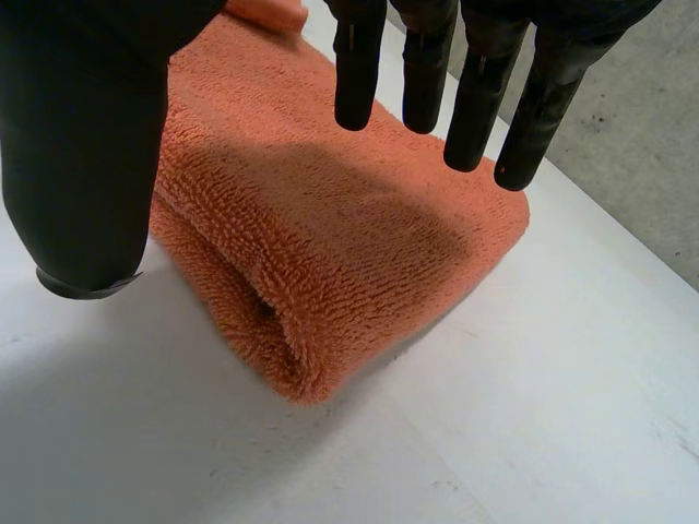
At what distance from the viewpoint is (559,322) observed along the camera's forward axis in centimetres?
26.5

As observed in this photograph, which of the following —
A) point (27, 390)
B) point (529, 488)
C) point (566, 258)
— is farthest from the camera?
point (566, 258)

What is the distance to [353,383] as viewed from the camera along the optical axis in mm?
153

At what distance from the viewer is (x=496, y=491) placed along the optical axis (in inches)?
6.07

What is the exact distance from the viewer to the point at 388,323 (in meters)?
0.141

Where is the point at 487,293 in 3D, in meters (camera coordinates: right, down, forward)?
(0.080, 0.020, 0.244)

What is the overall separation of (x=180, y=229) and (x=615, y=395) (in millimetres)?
246

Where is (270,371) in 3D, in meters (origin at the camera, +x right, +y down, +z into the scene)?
(-0.023, 0.034, 0.129)

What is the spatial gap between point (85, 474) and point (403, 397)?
0.103 m

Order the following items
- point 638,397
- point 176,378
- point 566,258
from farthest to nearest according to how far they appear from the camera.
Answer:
point 566,258 → point 638,397 → point 176,378

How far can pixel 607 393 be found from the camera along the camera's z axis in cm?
23.8

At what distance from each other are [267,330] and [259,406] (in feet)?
0.076

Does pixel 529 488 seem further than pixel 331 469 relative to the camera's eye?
Yes

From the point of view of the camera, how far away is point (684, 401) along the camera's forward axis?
0.282 meters

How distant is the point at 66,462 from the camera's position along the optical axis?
3.83 inches

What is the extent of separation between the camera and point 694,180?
1.682 feet

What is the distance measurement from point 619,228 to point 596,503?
466mm

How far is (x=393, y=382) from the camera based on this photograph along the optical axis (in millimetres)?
164

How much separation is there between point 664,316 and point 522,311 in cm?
23.2

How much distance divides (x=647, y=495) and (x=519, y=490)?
0.086 metres

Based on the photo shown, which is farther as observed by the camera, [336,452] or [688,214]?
[688,214]

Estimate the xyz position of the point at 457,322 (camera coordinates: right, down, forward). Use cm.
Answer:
(5.4, 3.1, 21.0)

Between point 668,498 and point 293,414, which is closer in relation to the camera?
point 293,414
